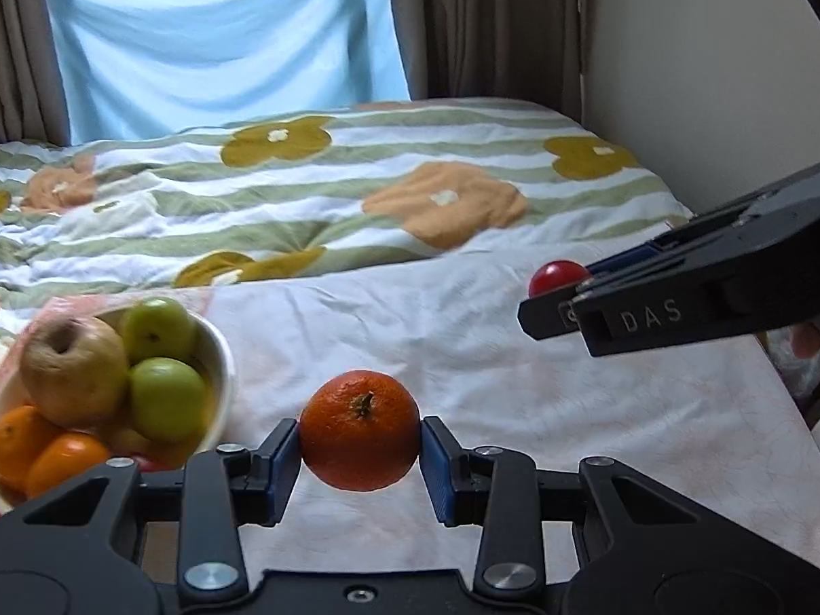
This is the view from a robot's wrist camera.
Estimate the true distance between the white cloth near (x=508, y=360) and the orange near (x=360, y=432). Round it. Answer: ~23 centimetres
Judging by the image, how wide do you think the orange is? Round it. Answer: ~3 centimetres
Need depth of the orange from the camera. Round it. Answer: ~13 centimetres
